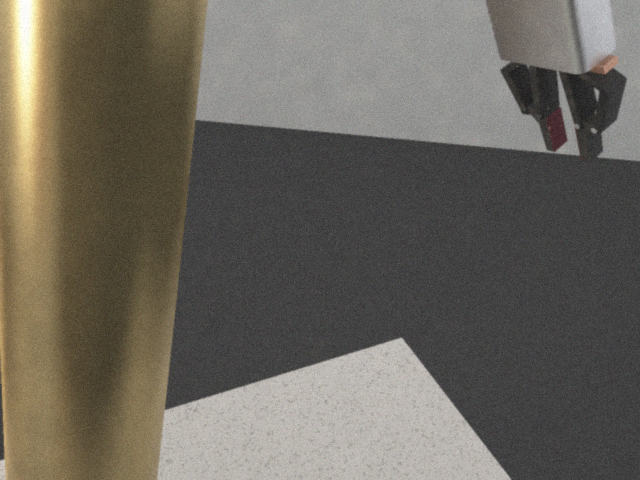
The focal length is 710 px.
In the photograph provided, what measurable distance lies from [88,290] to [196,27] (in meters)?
0.11

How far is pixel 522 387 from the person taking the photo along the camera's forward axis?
1.95 meters

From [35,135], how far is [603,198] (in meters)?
2.80

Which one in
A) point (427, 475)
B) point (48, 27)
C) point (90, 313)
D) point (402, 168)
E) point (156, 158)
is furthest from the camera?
point (402, 168)

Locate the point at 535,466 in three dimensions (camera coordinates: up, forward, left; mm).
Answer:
(-559, 1739, -531)

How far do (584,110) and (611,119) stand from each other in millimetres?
20

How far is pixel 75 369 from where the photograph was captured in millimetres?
304

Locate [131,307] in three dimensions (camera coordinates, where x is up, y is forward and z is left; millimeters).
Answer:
(-29, 299, 80)

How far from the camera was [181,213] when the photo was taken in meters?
0.30

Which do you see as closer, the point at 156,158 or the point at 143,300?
the point at 156,158

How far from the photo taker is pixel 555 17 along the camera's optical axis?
1.516ft

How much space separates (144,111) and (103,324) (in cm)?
9.5

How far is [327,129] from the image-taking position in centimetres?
314.6

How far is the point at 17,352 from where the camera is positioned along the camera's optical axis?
30.9cm

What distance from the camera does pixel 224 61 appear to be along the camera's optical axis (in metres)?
3.03

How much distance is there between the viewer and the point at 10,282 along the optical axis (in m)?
0.29

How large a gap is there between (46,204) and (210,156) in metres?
2.72

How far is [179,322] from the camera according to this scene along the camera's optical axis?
2116mm

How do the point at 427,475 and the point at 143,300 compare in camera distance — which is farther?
the point at 427,475

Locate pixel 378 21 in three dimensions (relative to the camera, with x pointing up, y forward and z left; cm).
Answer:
(87.9, 283.6, -23.5)

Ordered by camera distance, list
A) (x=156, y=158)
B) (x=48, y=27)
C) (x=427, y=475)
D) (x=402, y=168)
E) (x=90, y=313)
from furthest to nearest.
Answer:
(x=402, y=168) > (x=427, y=475) > (x=90, y=313) > (x=156, y=158) > (x=48, y=27)

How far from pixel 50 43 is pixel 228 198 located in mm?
2459

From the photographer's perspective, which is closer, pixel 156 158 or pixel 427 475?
pixel 156 158
